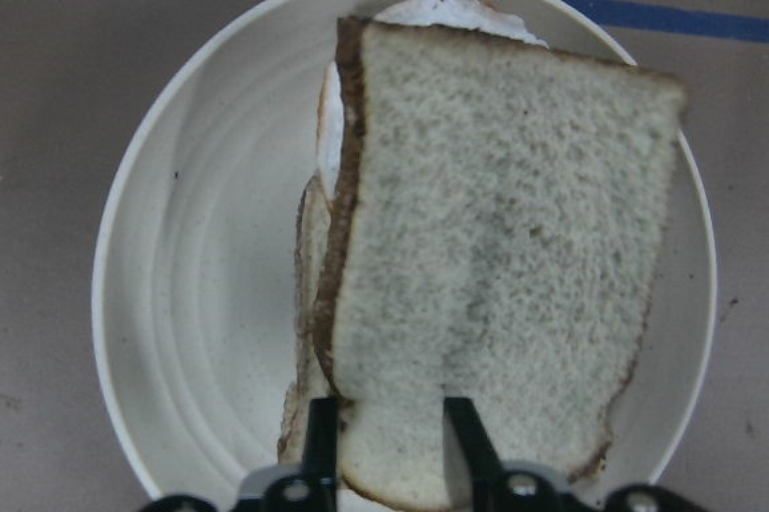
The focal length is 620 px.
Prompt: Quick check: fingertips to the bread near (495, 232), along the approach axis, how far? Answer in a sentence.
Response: The fingertips would draw even with the bread near (495, 232) after a forward move of 0.014 m.

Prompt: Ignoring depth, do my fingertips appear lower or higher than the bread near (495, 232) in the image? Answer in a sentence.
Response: The fingertips are lower in the image.

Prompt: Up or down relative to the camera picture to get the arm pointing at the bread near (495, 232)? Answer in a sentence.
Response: In image space, the end effector points at the bread near (495, 232) after moving up.

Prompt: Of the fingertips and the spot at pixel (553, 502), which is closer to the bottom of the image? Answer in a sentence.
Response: The spot at pixel (553, 502) is closer to the bottom edge than the fingertips.

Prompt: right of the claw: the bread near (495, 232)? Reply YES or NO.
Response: YES

